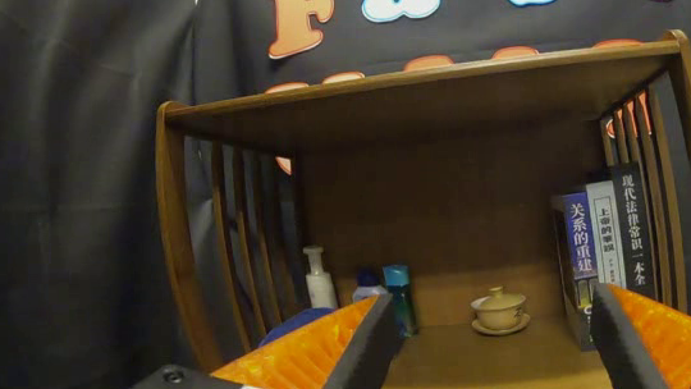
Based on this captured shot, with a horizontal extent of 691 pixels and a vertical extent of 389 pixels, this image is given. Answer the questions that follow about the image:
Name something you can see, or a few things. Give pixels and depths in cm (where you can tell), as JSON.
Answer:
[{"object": "wooden cabinet", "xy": [439, 160], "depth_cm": 82.7}, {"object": "lidded teacup", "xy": [499, 310], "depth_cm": 69.1}, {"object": "countertop", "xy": [492, 385]}]

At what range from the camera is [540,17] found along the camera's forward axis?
3.418 ft

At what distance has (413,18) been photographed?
1.186 m

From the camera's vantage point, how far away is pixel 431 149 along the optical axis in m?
0.833

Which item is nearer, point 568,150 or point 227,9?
point 568,150

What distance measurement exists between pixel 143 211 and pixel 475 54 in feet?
3.675

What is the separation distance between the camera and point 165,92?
1.303m

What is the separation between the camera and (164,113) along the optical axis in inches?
19.14

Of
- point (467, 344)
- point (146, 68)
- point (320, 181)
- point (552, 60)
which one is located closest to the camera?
point (552, 60)

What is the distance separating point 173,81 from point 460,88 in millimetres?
1223

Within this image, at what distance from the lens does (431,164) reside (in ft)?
2.733

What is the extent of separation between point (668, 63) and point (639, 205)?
0.742ft

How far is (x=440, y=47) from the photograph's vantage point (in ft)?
3.780

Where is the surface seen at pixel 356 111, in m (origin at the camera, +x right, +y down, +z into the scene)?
(0.011, -0.116, 0.513)

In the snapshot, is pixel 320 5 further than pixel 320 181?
Yes

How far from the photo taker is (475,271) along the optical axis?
2.637ft

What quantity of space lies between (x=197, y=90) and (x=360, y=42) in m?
0.609

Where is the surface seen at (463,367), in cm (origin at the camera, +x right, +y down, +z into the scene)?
(16.3, 32.9, 61.3)
